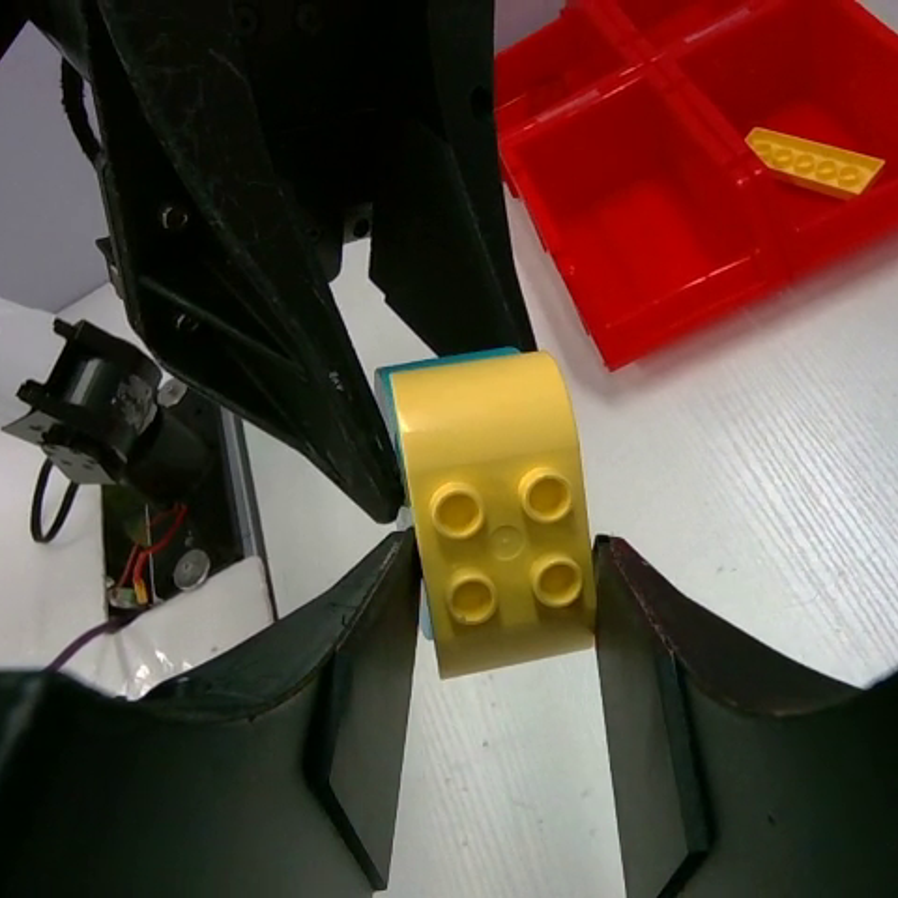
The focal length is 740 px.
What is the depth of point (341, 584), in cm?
11.3
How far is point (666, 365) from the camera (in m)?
0.467
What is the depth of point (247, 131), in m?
0.137
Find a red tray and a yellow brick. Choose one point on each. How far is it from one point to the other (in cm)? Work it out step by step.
Red tray: pixel (631, 101), depth ≈ 49.8 cm
Yellow brick: pixel (818, 167), depth ≈ 48.3 cm
Offset across the image ≈ 13.1 cm
Depth offset = 49.8 - 48.3 = 1.5 cm
Total distance = √(offset across the image² + depth offset²) = √(13.1² + 1.5²) = 13.2 cm
